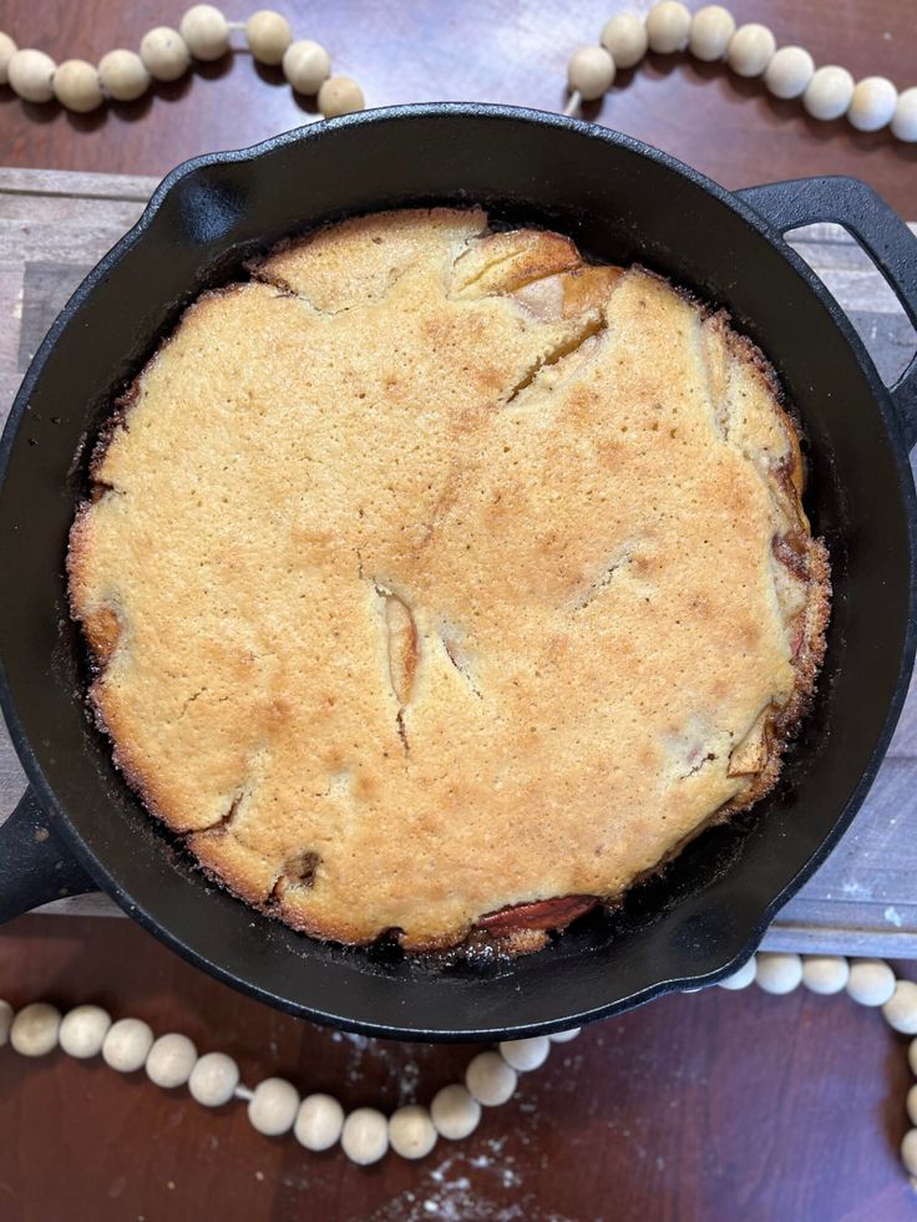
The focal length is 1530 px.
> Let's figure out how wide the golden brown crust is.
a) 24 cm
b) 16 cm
a
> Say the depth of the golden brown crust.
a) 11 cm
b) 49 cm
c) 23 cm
b
